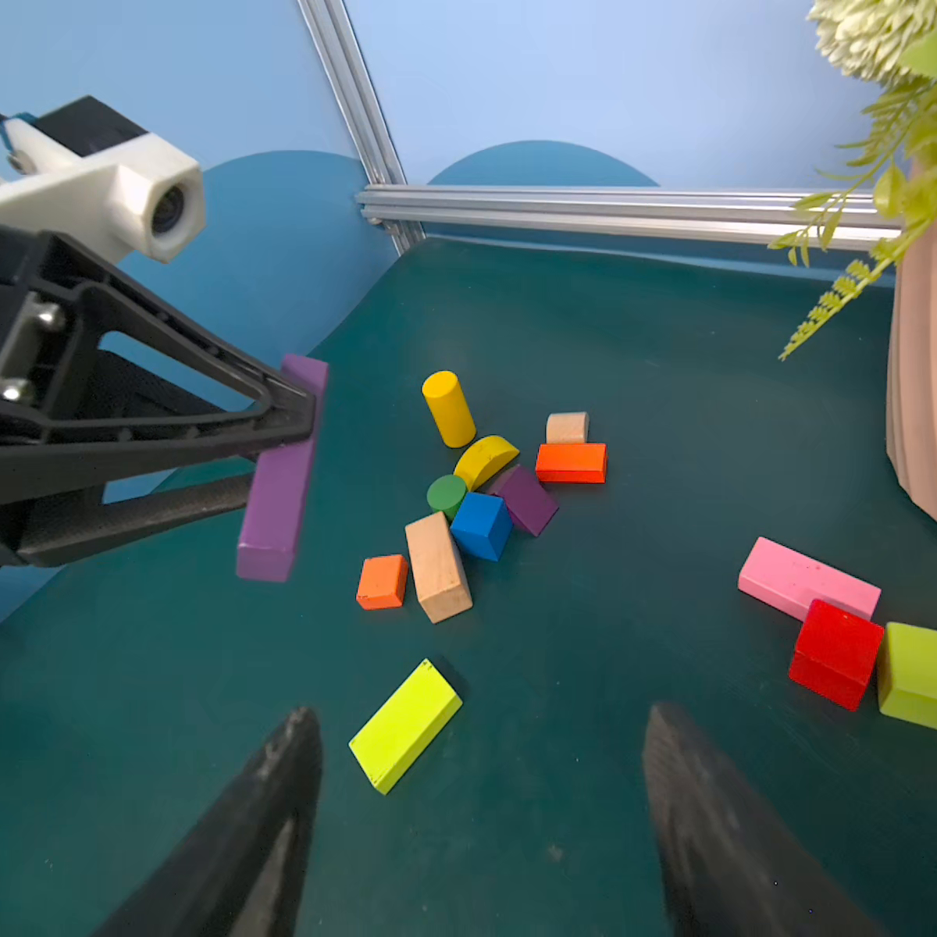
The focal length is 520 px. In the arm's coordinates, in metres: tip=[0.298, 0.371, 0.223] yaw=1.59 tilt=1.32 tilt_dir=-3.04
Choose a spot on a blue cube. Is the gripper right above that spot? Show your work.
Blue cube: pixel (479, 529)
Spot straight below the gripper: below the image
Gap right in the image ≈ -0.047 m
Gap up in the image ≈ 0.194 m
Image right, in the arm's axes = (cos(yaw), sin(yaw)) = (cos(1.59), sin(1.59)) = (-0.019, 1.000)
Image up, in the arm's axes = (-sin(yaw), cos(yaw)) = (-1.000, -0.019)
Move = gap right × image right + gap up × image up = -0.047 × (-0.019, 1.000) + 0.194 × (-1.000, -0.019) = (-0.193, -0.051) m
New position = tip + move = (0.298, 0.371) + (-0.193, -0.051) = (0.105, 0.320) m
Length of the move = √((-0.193)² + (-0.051)²) = 0.200 m
Lined up (within 0.02 m)? 0.200 ≥ 0.02, so no
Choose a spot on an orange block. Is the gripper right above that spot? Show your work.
Orange block: pixel (568, 460)
Spot straight below the gripper: below the image
Gap right in the image ≈ 0.018 m
Gap up in the image ≈ 0.254 m
Image right, in the arm's axes = (cos(yaw), sin(yaw)) = (cos(1.59), sin(1.59)) = (-0.019, 1.000)
Image up, in the arm's axes = (-sin(yaw), cos(yaw)) = (-1.000, -0.019)
Move = gap right × image right + gap up × image up = 0.018 × (-0.019, 1.000) + 0.254 × (-1.000, -0.019) = (-0.254, 0.013) m
New position = tip + move = (0.298, 0.371) + (-0.254, 0.013) = (0.044, 0.384) m
Length of the move = √((-0.254)² + 0.013²) = 0.254 m
Lined up (within 0.02 m)? 0.254 ≥ 0.02, so no
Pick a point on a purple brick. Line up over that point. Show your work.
Purple brick: pixel (531, 505)
Spot straight below the gripper: below the image
Gap right in the image ≈ -0.013 m
Gap up in the image ≈ 0.218 m
Image right, in the arm's axes = (cos(yaw), sin(yaw)) = (cos(1.59), sin(1.59)) = (-0.019, 1.000)
Image up, in the arm's axes = (-sin(yaw), cos(yaw)) = (-1.000, -0.019)
Move = gap right × image right + gap up × image up = -0.013 × (-0.019, 1.000) + 0.218 × (-1.000, -0.019) = (-0.218, -0.017) m
New position = tip + move = (0.298, 0.371) + (-0.218, -0.017) = (0.080, 0.354) m
Length of the move = √((-0.218)² + (-0.017)²) = 0.219 m
Lined up before moving (within 0.02 m)? 0.219 ≥ 0.02, so no
